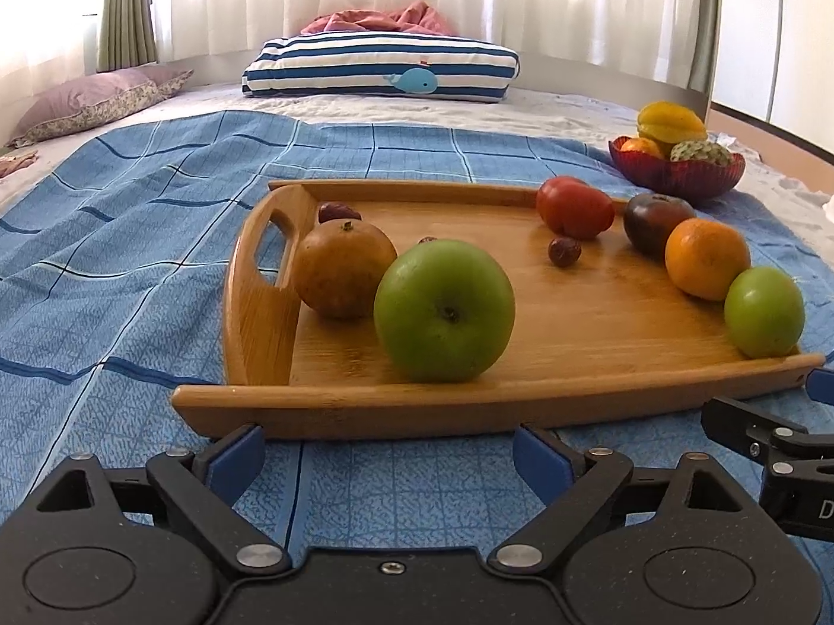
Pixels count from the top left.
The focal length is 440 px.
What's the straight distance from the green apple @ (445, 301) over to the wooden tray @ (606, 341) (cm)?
About 11.6 centimeters
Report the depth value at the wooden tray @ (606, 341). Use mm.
About 222 millimeters
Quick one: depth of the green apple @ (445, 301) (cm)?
About 16.1 centimeters
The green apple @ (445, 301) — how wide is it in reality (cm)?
About 5.5 centimeters
